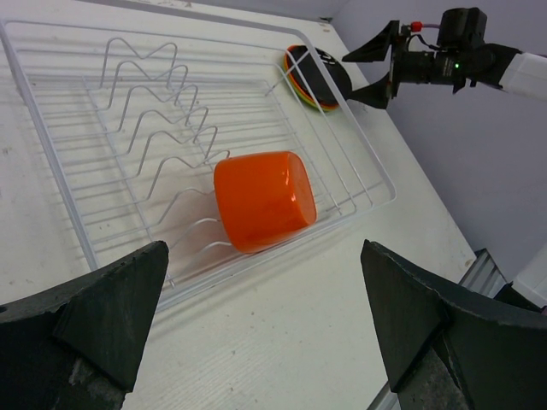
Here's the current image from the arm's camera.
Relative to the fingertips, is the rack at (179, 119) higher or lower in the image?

Higher.

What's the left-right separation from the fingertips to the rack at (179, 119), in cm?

12.7 centimeters to the left.

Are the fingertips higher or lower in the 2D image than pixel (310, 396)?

Higher.

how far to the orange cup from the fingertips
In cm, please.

18.6 centimeters.

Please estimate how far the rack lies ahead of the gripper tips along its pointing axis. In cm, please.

31.9 centimeters.

